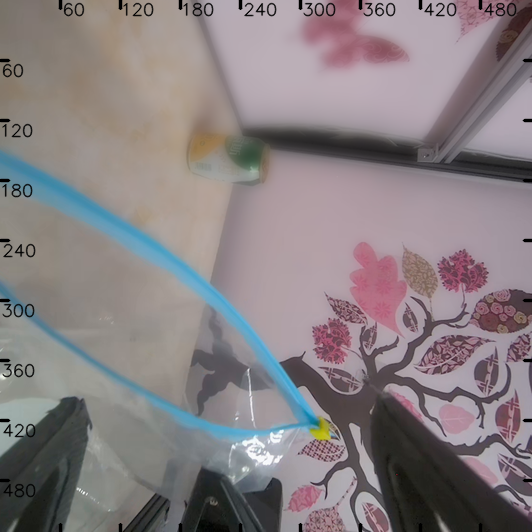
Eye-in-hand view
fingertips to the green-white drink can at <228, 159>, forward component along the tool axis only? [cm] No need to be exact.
Around 38 cm to go.

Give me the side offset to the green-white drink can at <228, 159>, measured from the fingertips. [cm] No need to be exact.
1 cm to the right, roughly.

